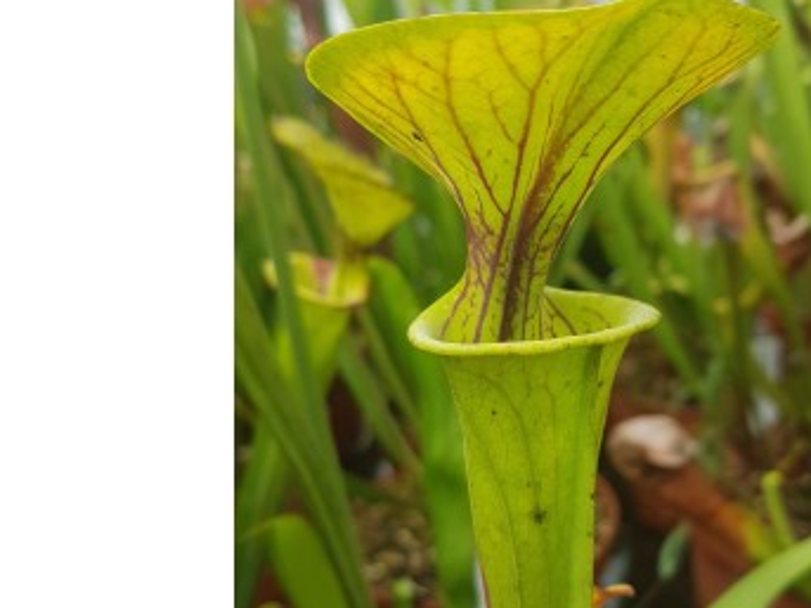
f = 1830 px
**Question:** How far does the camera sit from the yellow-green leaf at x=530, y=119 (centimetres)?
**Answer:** 24.6 cm

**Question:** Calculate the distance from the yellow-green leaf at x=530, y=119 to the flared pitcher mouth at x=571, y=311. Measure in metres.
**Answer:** 0.045 m

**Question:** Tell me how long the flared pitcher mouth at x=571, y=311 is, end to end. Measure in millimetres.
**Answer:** 38 mm

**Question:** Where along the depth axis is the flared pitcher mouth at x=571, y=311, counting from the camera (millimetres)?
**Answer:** 283 mm

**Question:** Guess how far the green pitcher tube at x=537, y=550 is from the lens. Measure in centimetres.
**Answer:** 27.6 cm

